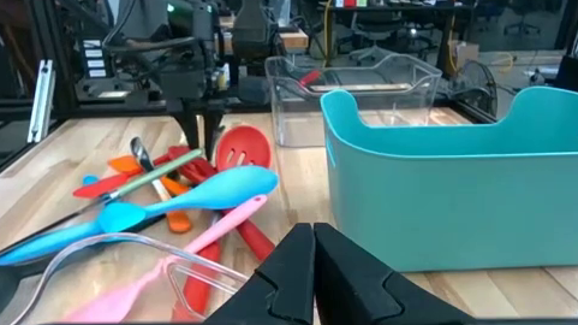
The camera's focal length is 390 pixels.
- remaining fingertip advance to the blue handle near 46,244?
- 8.1 in more.
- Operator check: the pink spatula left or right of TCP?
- It's left for the pink spatula.
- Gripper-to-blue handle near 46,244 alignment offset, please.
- 8.7 in left and 4.8 in down, roughly.
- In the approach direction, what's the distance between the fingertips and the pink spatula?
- 5.6 in from the fingertips.
